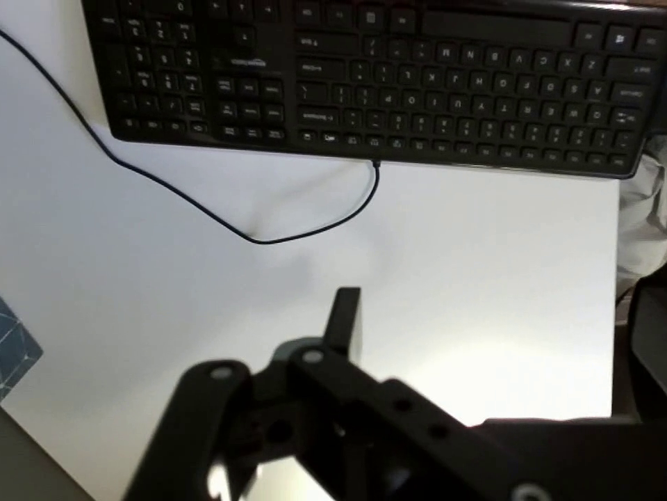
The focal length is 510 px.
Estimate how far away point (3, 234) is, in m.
0.526
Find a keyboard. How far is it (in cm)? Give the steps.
Position in the image: (481, 84)
Edge pixels: (92, 52), (659, 94)
Span in the image = √((659 − 92)² + (94 − 52)²) = 569 px
Actual span ≈ 44.9 cm
Depth = focal length × actual span / span in the image = 510 × 44.9 / 569 = 40.2 cm
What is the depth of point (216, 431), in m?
0.091
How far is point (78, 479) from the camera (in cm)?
78.8
